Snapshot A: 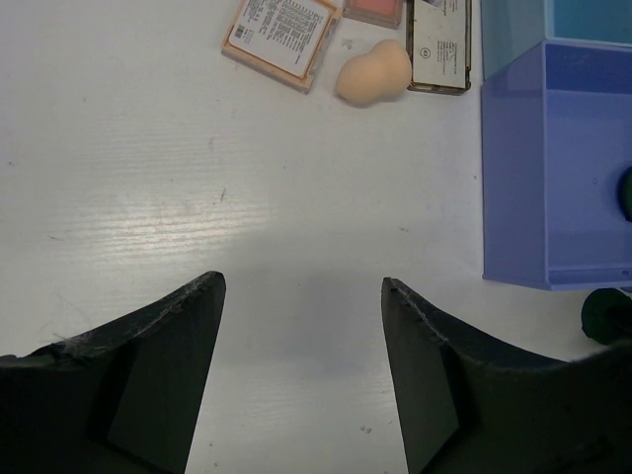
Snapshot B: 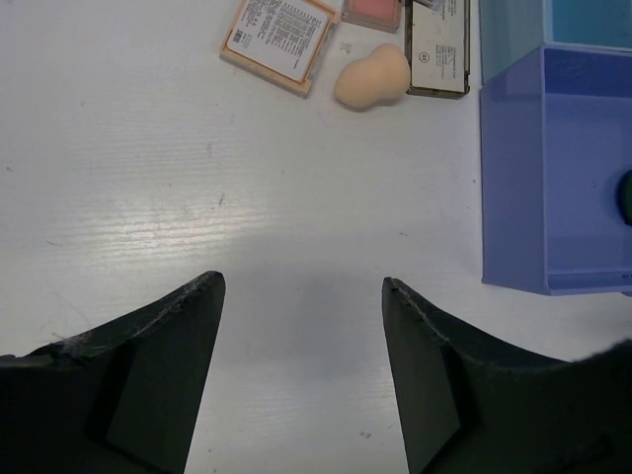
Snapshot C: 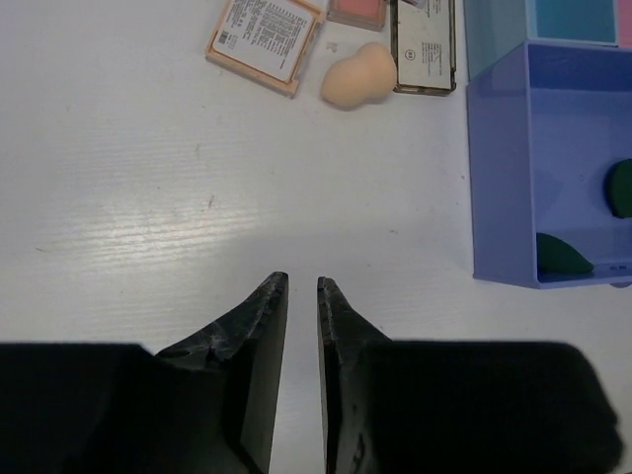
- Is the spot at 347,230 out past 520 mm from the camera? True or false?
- False.
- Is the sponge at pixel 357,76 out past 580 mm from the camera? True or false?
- False.
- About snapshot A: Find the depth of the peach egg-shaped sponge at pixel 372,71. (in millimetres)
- 273 mm, roughly.
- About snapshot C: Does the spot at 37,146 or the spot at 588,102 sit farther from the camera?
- It would be the spot at 588,102.
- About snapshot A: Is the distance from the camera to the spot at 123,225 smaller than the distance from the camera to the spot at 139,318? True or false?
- False.
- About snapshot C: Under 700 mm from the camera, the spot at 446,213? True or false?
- True.
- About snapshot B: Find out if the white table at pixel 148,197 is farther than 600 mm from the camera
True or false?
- False.
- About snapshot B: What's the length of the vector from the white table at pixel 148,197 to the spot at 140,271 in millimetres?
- approx 53 mm
